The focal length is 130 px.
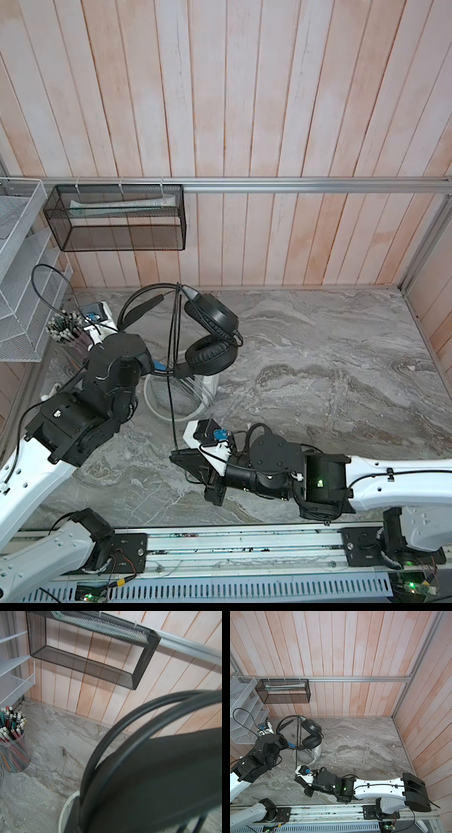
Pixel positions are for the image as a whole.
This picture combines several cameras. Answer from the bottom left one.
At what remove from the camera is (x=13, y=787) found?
33.5 centimetres

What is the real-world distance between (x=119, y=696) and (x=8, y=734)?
450mm

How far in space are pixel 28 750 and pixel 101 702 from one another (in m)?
0.364

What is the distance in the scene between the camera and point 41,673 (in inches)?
21.46

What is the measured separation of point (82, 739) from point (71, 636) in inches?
14.47

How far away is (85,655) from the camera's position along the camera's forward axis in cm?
50.4

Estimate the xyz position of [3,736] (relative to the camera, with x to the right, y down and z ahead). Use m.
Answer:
(-0.241, 0.030, 0.254)

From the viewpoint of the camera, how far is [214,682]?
562 mm

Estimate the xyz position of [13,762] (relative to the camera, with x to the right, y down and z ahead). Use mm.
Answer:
(-284, 111, 333)

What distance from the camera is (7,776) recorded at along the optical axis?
13.61 inches

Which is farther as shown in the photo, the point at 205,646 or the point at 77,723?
the point at 77,723

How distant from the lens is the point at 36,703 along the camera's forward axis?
598mm

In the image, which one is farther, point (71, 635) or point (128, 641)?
point (71, 635)

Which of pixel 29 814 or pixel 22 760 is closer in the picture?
pixel 29 814

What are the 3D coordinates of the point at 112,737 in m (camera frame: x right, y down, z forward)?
(0.000, 0.009, 0.082)

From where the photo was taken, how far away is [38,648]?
15.45 inches

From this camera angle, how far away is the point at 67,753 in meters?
0.476

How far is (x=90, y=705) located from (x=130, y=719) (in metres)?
0.572

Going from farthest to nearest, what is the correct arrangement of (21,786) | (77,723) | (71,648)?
(77,723) → (71,648) → (21,786)

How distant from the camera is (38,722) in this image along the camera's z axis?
516 mm

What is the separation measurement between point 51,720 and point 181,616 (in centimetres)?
55.0

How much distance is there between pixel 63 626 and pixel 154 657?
0.332 m

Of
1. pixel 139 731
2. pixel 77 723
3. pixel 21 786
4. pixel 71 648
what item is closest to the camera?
pixel 139 731
